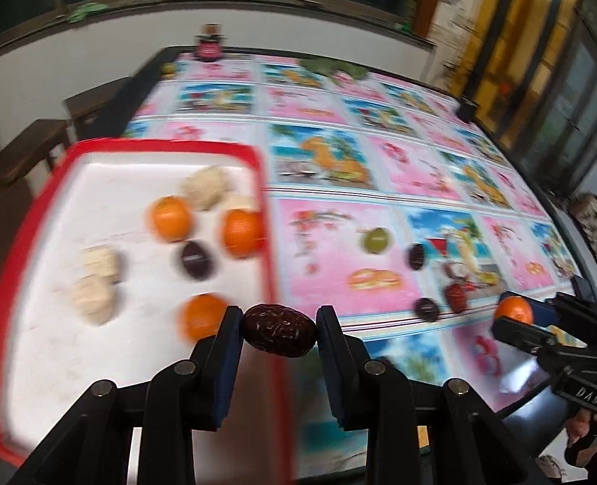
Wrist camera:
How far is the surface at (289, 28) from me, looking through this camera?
1.08 meters
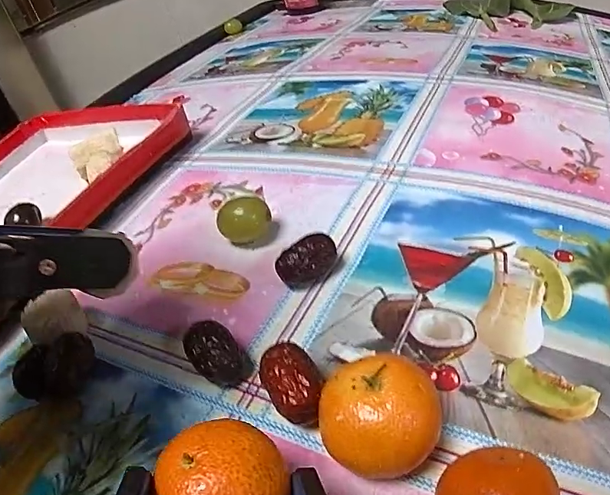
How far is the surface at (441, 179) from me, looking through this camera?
0.25 meters
